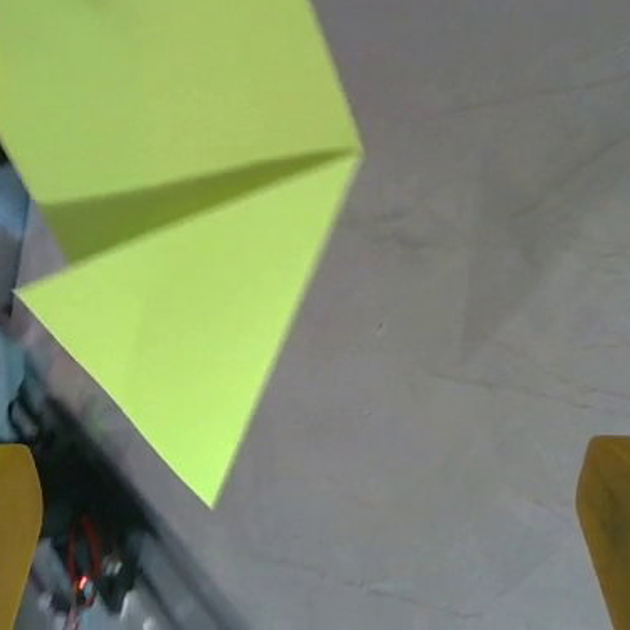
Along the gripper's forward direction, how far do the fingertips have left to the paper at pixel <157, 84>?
6.8 centimetres
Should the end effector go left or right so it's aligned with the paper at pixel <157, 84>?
Left
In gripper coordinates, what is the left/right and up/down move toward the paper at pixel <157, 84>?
3.1 centimetres to the left, 3.9 centimetres up
